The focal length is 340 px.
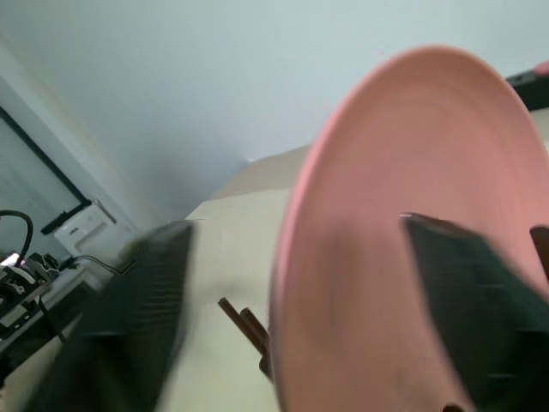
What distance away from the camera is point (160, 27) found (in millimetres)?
869

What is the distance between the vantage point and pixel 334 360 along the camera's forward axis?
103mm

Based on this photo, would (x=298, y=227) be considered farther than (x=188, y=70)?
No

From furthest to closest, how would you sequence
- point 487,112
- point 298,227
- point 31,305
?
point 31,305 > point 487,112 > point 298,227

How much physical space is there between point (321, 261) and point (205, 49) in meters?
0.864

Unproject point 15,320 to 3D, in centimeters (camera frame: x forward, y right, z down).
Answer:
(30.9, -23.6, 10.6)

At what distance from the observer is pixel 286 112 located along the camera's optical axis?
2.761 ft

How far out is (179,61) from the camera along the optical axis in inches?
36.04

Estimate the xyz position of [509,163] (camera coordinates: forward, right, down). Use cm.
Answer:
(17.2, 12.3, -2.2)

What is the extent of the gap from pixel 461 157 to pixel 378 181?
62mm

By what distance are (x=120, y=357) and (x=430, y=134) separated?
144 millimetres

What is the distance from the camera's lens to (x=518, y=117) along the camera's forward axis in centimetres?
16.3

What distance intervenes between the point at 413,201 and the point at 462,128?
4.8 centimetres

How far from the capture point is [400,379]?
105mm

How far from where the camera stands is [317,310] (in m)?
0.103

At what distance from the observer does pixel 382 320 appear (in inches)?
4.38

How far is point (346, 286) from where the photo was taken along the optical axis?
111mm

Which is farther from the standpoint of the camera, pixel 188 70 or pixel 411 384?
pixel 188 70

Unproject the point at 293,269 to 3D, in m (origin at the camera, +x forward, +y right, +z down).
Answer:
(0.088, 0.006, 0.017)

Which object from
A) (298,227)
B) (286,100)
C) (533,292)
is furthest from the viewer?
(286,100)

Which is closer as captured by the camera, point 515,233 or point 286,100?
point 515,233

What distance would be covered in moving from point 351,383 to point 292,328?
31 millimetres

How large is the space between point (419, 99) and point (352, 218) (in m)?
0.059
